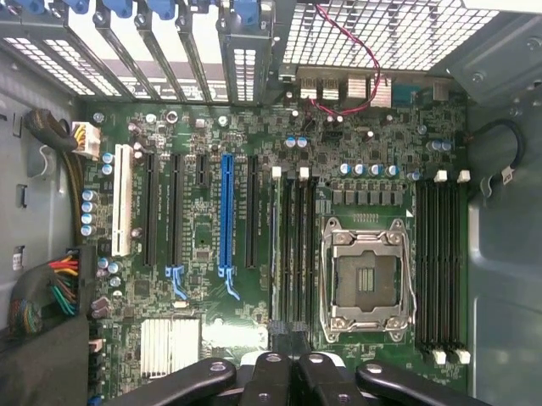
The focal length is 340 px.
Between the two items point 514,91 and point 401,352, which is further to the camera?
point 401,352

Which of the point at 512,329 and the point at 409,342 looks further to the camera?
the point at 409,342

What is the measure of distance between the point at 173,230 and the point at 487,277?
0.846ft

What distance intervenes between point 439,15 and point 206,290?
9.66 inches

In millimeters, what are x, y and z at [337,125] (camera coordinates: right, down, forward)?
(56, -65, 282)

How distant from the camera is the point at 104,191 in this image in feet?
0.885

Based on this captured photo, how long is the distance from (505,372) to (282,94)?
0.277 metres

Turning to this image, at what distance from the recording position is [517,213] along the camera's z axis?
0.797 feet

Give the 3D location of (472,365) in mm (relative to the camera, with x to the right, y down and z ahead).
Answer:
(172, 139, 279)

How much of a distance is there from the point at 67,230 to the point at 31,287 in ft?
0.225

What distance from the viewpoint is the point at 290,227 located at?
10.91 inches

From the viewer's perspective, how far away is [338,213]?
0.283 metres

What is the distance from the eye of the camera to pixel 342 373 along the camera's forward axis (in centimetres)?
9.2

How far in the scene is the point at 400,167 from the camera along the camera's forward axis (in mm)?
289

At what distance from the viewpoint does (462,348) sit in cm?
27.1

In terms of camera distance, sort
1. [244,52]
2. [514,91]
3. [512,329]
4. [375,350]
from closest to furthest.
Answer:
[244,52] < [514,91] < [512,329] < [375,350]

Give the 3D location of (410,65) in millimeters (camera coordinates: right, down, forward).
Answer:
(104, -102, 248)

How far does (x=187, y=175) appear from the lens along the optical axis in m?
0.276

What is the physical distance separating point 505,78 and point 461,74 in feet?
0.107

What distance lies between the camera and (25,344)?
17.8 cm

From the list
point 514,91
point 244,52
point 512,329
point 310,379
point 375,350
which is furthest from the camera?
point 375,350

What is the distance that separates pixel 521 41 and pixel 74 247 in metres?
0.318

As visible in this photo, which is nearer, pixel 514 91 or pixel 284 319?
pixel 514 91
